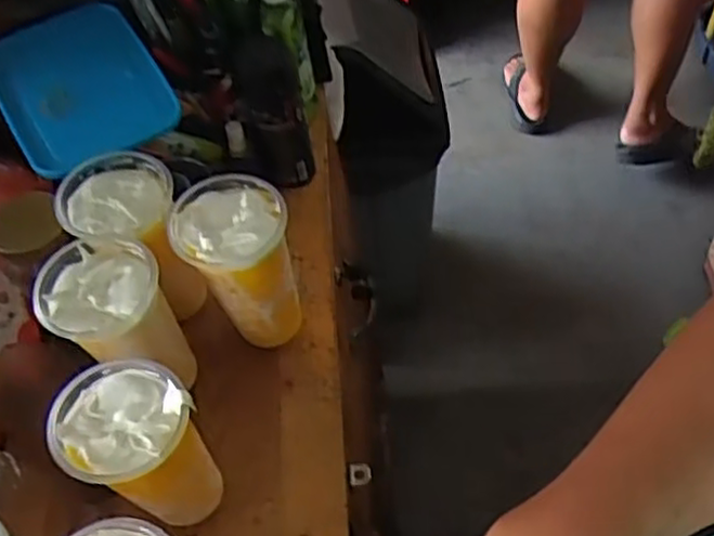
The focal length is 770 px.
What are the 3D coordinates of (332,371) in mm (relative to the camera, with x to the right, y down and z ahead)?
(-22, 95, 693)

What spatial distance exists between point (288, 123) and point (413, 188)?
0.616 m

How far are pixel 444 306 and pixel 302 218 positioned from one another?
3.116 ft

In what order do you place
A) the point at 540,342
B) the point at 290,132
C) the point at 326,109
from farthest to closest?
the point at 540,342 → the point at 326,109 → the point at 290,132

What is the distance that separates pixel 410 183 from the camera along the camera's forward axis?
4.453 ft

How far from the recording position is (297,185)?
83.5 cm

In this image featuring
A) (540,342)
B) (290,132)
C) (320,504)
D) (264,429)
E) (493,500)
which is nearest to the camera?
(320,504)

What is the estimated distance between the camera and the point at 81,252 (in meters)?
0.625

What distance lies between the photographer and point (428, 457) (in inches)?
55.39

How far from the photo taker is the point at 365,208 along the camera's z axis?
1.402m

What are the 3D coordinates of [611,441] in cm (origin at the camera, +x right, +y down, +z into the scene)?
(10.6, 7.2, 30.4)

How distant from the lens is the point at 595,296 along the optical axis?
1703 mm

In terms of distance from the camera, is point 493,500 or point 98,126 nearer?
point 98,126

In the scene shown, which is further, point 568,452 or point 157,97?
point 568,452

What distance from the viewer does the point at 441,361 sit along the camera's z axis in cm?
170.6

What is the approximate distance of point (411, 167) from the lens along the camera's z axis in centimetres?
132.4

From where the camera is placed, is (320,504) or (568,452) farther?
(568,452)

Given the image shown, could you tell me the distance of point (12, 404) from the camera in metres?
0.670

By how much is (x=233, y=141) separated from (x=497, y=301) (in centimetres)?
103.7

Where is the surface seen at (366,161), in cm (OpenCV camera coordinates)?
(2.0, -16.9, 129.2)

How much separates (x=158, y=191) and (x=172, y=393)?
0.200 meters

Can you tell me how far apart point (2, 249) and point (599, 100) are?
181.6cm

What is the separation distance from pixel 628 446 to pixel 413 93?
104.8 cm
